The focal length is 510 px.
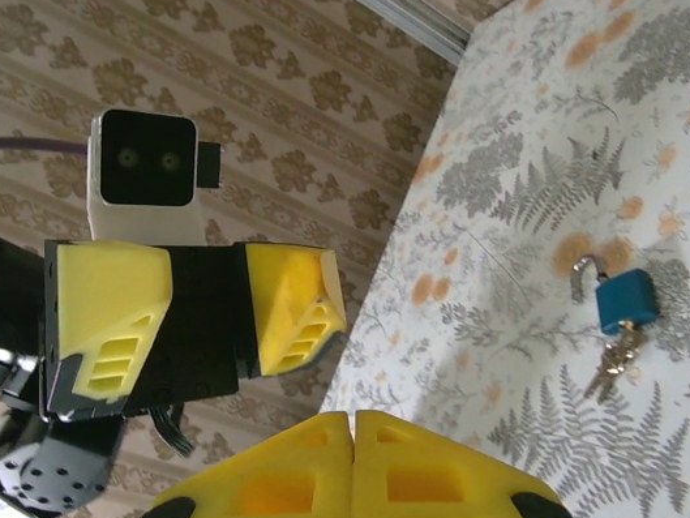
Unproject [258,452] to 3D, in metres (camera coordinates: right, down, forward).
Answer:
(-0.013, 0.029, 0.077)

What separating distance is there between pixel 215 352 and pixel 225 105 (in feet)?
1.954

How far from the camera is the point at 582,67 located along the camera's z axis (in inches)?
19.75

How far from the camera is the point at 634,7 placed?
1.527 ft

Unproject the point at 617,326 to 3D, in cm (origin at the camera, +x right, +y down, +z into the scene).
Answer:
(18.1, 4.5, 33.7)

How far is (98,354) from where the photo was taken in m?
0.151

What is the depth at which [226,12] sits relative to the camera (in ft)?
2.413

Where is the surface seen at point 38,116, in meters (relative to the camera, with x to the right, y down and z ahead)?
(-0.402, -0.186, 0.656)

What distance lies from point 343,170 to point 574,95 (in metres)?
0.388

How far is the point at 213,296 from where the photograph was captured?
8.95 inches

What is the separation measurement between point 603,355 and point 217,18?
0.674 metres

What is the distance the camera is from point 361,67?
0.812 metres

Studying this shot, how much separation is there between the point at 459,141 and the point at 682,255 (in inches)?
15.10

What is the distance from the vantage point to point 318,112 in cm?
79.0

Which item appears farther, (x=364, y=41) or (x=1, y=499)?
(x=364, y=41)

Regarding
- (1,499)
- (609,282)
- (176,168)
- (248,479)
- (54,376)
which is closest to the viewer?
(248,479)

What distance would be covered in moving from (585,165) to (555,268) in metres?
0.098

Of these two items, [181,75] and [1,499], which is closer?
[1,499]

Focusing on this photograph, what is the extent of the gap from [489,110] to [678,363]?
0.416 metres

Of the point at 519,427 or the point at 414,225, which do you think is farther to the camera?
the point at 414,225

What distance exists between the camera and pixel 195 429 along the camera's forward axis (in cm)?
73.8

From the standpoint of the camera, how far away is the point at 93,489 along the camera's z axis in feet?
0.948

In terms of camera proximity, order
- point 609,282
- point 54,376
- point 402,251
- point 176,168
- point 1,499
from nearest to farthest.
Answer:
1. point 54,376
2. point 176,168
3. point 1,499
4. point 609,282
5. point 402,251
